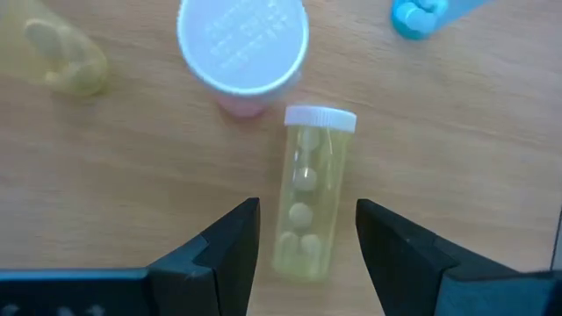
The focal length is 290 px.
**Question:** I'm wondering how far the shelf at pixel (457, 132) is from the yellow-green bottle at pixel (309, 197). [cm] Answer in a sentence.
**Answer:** distance from the yellow-green bottle to the shelf is roughly 7.9 cm

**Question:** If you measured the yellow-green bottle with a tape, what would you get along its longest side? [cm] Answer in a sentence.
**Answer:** Taking its longest dimension, the yellow-green bottle measures about 7.1 cm.

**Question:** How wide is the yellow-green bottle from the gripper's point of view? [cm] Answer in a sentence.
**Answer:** The width across the yellow-green bottle works out to 2.5 cm.

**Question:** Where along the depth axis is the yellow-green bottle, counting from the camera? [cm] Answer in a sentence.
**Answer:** The estimated depth of the yellow-green bottle from the camera is 11.3 cm.

